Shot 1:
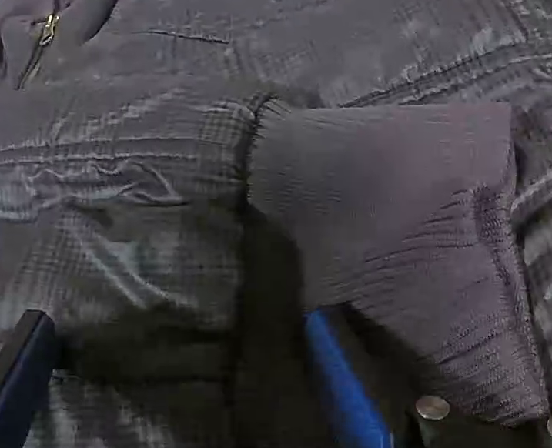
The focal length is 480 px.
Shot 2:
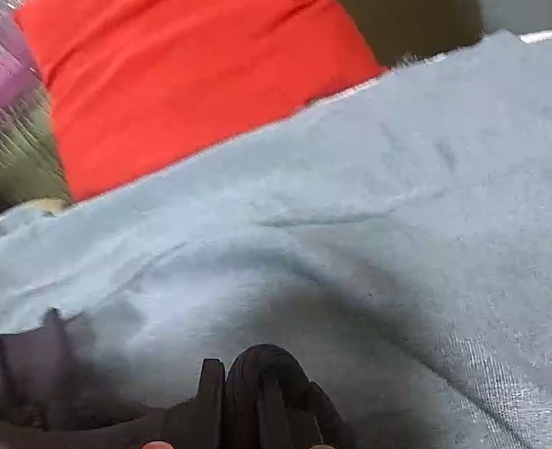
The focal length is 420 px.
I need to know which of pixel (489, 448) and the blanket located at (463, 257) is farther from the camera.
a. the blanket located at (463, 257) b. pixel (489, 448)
a.
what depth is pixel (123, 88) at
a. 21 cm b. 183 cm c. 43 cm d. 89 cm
c.
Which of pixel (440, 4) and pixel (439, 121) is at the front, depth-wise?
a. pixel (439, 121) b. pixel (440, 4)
a.
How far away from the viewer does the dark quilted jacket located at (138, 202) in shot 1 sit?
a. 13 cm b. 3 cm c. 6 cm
a.
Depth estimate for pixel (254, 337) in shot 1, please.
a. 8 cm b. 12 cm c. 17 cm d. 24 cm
b.
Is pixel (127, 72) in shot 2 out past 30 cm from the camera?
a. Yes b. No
a.
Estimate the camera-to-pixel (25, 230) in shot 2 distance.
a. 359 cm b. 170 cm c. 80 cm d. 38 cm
d.
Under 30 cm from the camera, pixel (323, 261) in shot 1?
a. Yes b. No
a.
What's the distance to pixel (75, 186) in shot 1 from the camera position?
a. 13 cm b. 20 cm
a.
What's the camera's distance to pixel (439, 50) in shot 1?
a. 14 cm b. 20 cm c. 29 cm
a.
